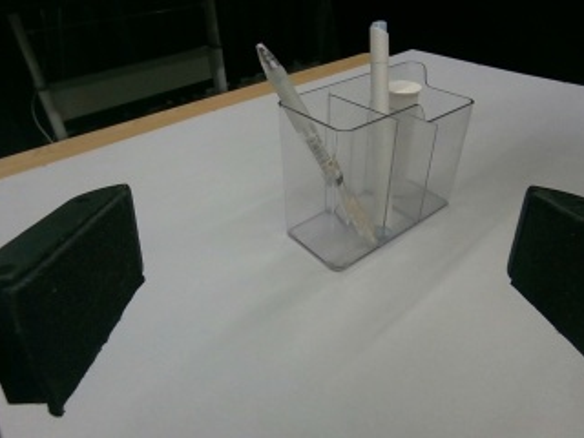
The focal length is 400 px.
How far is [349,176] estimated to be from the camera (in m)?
0.224

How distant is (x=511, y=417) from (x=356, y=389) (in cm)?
7.2

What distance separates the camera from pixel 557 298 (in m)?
0.080

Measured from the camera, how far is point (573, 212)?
7.5 cm

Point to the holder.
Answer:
(375, 165)

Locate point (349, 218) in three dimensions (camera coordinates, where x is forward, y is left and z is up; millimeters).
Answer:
(244, -35, 1)

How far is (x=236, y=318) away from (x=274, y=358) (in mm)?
37

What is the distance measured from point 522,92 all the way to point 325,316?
455mm

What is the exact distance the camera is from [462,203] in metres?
0.321

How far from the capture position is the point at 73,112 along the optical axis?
63.51 inches

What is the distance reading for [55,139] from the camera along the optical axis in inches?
62.48

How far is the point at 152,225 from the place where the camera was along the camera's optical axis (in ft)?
1.024

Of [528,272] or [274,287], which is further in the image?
[274,287]

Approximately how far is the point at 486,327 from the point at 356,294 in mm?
75

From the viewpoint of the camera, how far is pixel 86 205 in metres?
0.077

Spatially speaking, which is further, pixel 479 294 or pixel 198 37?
pixel 198 37

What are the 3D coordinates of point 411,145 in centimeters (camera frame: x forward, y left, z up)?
(24.2, -7.3, 4.6)

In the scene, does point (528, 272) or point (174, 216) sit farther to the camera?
point (174, 216)
